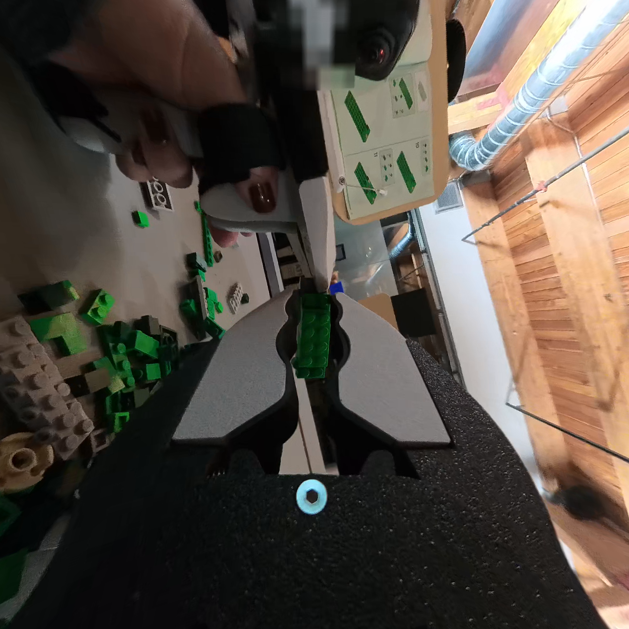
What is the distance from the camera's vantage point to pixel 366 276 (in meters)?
3.991

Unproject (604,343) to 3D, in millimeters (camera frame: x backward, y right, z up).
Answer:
(-2427, 2665, -270)

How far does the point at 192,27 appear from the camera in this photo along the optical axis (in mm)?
97

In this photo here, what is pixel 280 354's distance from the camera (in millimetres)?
87

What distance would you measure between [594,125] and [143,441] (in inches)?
148.20

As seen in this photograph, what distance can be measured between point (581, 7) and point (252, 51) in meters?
3.058

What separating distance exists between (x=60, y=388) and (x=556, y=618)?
0.444 ft

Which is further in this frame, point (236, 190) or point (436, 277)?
point (436, 277)

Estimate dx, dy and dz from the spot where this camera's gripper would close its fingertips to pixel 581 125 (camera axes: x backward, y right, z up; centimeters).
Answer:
(-227.9, 244.9, 172.4)

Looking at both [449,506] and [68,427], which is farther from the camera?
[68,427]

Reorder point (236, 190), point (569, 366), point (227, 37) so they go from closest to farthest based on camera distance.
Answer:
1. point (236, 190)
2. point (227, 37)
3. point (569, 366)

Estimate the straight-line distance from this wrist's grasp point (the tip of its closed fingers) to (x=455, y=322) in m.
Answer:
4.167

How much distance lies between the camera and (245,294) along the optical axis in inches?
12.56

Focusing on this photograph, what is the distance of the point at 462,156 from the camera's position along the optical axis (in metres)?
2.907

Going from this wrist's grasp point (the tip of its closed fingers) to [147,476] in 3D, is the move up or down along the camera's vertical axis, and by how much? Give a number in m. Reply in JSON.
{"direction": "down", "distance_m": 0.044}

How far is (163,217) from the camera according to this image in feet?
0.633

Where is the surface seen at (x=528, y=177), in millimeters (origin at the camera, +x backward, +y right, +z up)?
(-3101, 2520, 1611)

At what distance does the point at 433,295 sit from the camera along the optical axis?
4.000 m

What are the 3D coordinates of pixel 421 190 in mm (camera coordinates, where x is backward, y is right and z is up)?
(-479, 194, 225)

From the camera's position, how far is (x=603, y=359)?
2426mm

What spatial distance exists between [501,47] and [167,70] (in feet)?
10.727

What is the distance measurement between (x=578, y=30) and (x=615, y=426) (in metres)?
3.082

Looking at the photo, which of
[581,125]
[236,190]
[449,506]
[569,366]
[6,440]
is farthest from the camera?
[569,366]

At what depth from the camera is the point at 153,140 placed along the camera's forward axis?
120 mm

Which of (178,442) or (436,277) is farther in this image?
(436,277)

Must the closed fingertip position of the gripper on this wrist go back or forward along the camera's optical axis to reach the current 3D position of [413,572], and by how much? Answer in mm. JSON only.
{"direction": "back", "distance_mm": 102}
